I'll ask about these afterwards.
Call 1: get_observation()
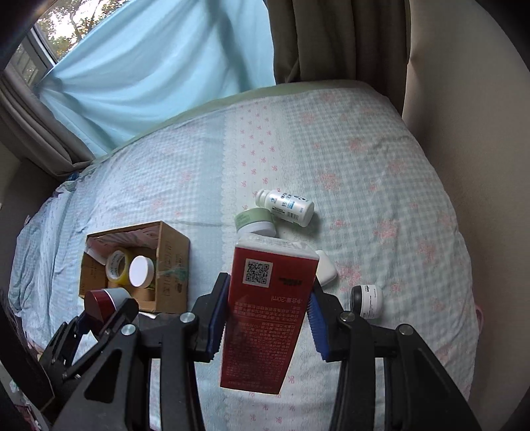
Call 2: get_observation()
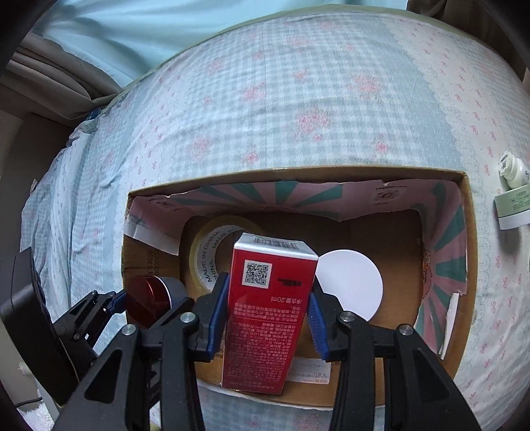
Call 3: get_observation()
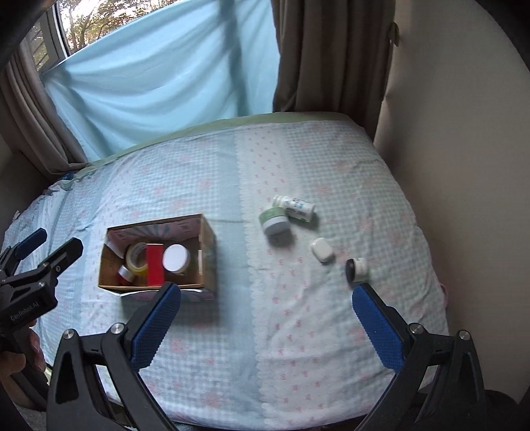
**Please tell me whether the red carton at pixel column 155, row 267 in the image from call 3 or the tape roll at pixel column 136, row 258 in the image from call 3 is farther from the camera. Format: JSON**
{"answer": "tape roll"}

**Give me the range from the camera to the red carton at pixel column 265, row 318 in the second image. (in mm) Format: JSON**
{"answer_mm": 95}

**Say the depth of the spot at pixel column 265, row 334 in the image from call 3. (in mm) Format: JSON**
{"answer_mm": 399}

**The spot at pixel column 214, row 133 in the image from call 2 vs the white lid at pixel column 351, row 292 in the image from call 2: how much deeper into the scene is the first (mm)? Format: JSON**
{"answer_mm": 132}

